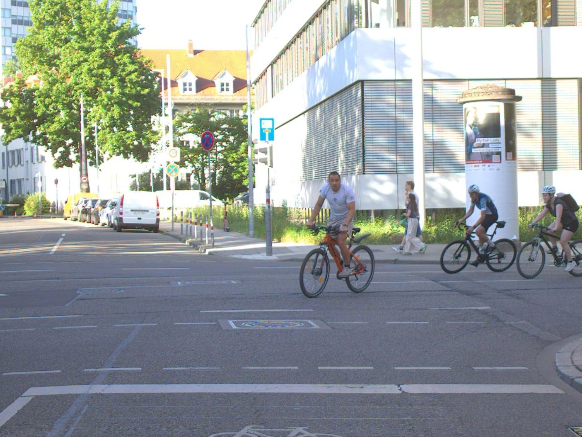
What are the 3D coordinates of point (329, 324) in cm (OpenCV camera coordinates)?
(46, 125, 1687)

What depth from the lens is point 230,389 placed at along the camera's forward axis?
11451 millimetres

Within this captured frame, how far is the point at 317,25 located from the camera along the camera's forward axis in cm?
6313

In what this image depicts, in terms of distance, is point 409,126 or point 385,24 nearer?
point 409,126

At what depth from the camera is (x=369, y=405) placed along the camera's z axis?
1079cm

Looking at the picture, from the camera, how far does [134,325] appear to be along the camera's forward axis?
55.2 feet

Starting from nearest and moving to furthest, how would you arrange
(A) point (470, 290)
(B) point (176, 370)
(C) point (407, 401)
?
(C) point (407, 401)
(B) point (176, 370)
(A) point (470, 290)

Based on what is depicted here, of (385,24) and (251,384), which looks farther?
(385,24)

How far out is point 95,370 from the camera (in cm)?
1271

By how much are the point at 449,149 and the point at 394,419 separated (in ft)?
123

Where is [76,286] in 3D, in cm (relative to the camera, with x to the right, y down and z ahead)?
(-369, 117, 2450)

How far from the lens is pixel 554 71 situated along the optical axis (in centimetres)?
4744

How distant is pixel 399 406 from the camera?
10.7 meters

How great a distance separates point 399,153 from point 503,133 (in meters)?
11.2

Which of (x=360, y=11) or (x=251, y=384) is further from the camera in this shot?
(x=360, y=11)

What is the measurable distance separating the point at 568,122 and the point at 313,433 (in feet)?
130

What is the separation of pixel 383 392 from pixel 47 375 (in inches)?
122

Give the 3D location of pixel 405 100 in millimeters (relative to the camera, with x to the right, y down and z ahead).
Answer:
(3796, -3886, 47088)

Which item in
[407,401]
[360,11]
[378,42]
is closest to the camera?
[407,401]

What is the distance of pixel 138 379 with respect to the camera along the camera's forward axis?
12.1m

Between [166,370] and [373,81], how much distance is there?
1394 inches

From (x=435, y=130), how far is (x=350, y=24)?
1087cm

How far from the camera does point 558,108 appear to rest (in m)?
47.6
